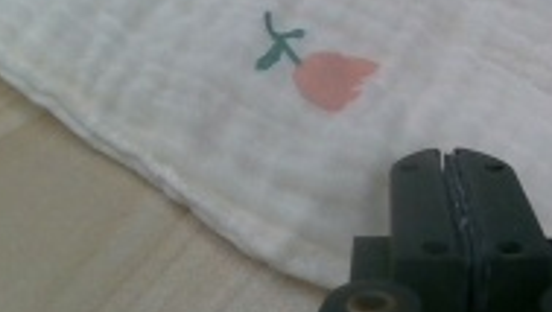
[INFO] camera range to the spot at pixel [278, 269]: 115 mm
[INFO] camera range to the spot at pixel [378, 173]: 121 mm
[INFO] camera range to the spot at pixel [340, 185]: 121 mm
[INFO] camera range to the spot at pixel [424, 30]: 136 mm
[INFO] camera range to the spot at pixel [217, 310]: 113 mm
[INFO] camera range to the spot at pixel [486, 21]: 135 mm
